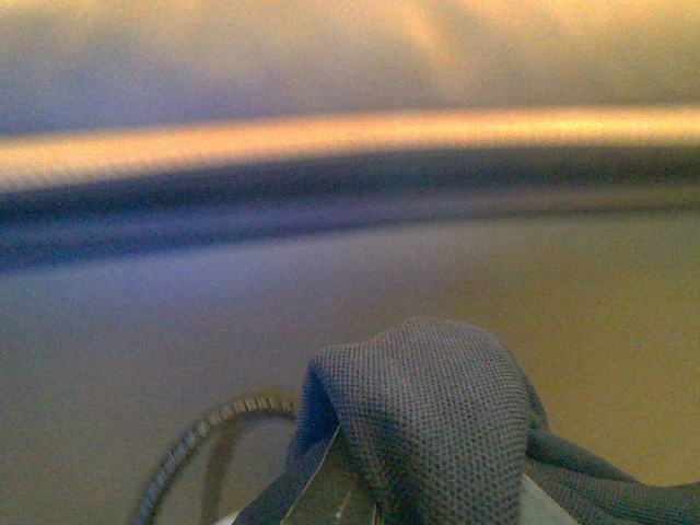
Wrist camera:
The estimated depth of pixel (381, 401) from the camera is 3 inches.
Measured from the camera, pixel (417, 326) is 4 inches away.
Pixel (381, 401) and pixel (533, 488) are 1 inch apart.
